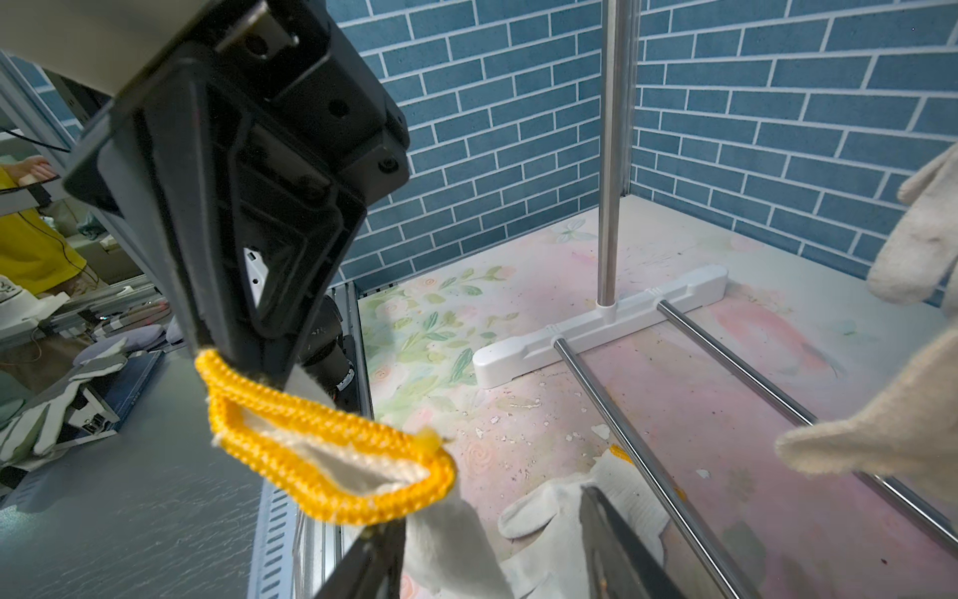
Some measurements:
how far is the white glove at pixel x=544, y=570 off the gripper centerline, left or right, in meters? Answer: right by 0.050m
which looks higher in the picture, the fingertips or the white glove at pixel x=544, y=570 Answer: the fingertips
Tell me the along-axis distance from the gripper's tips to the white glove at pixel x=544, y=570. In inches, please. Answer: 4.0in
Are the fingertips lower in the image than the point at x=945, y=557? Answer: no
